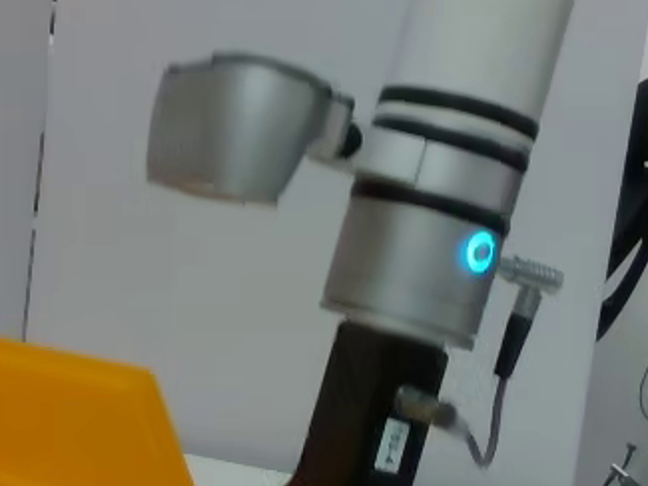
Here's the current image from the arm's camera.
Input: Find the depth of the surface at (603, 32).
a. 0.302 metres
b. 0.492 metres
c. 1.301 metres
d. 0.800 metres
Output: d
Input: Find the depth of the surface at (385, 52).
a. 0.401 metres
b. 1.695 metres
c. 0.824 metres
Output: c
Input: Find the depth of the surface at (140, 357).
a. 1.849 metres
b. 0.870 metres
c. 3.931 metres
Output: b
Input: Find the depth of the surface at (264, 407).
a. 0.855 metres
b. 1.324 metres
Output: a
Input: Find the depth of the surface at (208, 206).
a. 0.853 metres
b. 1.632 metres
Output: a
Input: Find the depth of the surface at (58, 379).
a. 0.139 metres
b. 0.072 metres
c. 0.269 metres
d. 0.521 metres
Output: d
